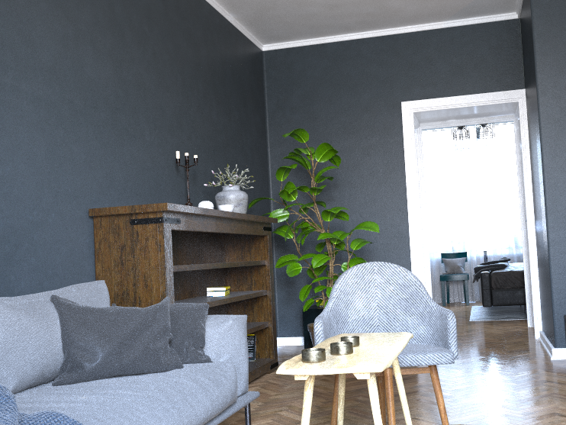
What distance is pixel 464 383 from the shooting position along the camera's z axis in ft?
13.8

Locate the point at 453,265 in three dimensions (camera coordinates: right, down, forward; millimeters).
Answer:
(2632, 824, 10293)

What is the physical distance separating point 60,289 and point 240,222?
1803mm

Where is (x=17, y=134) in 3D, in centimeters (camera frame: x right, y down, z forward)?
(-120, -35, 316)

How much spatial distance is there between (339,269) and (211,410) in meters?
4.00

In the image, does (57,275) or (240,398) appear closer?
(240,398)

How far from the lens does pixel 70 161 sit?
3.54 m

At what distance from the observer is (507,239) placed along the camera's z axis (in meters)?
10.4

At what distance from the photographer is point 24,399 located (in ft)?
7.75

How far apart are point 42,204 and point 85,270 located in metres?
0.47

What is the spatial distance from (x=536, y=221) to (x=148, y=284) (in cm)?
367

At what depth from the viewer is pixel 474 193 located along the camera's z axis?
34.6ft

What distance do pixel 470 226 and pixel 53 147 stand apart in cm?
823

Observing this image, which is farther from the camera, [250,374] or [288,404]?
[250,374]

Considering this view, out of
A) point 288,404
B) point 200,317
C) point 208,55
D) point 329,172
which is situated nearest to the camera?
point 200,317

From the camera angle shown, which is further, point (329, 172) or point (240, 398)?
point (329, 172)

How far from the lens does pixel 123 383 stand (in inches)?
100

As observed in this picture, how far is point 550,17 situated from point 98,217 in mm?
3601

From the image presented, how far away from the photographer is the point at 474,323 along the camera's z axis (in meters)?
7.54

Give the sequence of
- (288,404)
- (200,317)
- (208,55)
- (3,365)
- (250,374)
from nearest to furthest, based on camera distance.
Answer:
1. (3,365)
2. (200,317)
3. (288,404)
4. (250,374)
5. (208,55)

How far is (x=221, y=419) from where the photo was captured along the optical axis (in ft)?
9.11

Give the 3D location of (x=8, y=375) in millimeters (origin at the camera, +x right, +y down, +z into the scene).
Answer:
(-968, 576, 2442)

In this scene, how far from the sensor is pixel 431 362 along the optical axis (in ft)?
9.53
